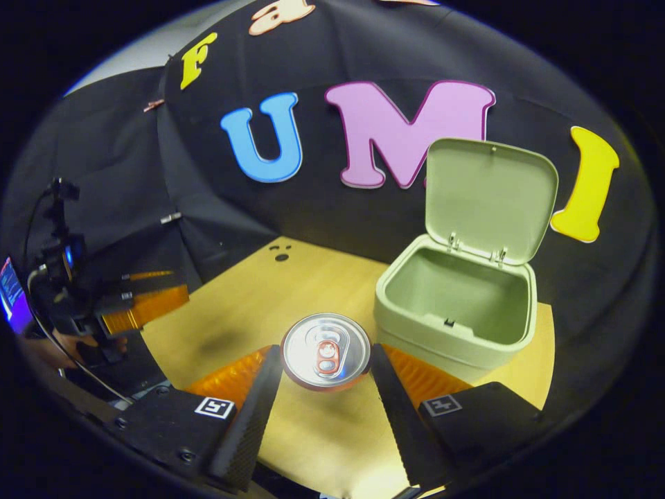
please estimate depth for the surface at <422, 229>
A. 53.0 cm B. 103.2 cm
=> A
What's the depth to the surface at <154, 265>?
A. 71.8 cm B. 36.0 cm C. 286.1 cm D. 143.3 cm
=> A
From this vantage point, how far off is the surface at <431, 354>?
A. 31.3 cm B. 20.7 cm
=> B
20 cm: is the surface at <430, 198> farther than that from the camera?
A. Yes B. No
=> A
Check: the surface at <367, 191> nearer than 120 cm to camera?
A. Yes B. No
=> A
